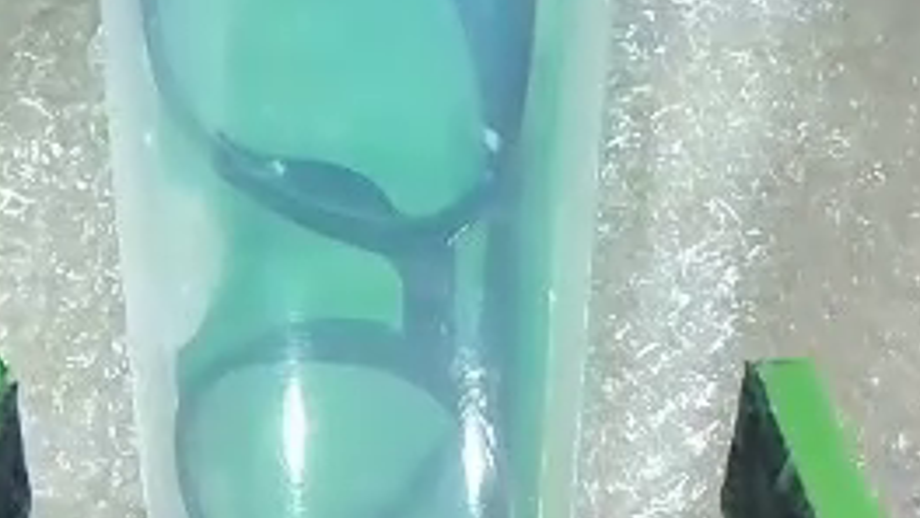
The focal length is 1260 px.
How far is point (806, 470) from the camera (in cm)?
11.3
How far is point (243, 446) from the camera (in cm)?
16.8
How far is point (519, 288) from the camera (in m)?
0.161
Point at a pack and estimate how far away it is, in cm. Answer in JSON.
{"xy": [341, 330], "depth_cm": 16.0}
